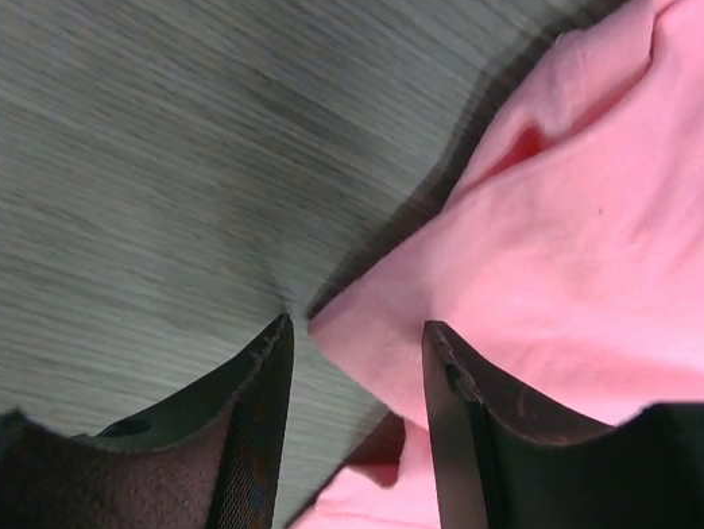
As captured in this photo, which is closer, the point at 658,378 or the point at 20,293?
the point at 20,293

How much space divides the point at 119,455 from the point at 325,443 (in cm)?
15.0

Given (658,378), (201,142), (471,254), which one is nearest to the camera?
(201,142)

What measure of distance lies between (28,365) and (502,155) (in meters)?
0.135

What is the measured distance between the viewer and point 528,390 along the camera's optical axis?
9.2 centimetres

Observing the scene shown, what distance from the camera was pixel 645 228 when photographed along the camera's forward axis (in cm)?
14.3

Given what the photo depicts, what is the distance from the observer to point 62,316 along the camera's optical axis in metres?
0.137

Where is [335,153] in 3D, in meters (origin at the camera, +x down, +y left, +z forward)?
(-0.027, 0.004, 0.127)

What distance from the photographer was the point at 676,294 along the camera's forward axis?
0.525 feet

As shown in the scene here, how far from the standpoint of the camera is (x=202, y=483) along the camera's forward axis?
0.208ft

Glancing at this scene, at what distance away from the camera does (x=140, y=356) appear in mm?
149

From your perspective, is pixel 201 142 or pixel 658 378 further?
pixel 658 378

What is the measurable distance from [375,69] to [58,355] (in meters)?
0.111

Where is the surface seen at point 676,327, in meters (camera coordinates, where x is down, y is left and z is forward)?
(0.021, -0.108, 0.170)

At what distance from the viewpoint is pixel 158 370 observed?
0.503ft

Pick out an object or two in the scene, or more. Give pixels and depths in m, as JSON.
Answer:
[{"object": "salmon-pink t-shirt", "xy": [615, 250], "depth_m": 0.144}]

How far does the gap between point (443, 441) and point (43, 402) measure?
4.52 inches

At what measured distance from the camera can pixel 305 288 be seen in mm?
147
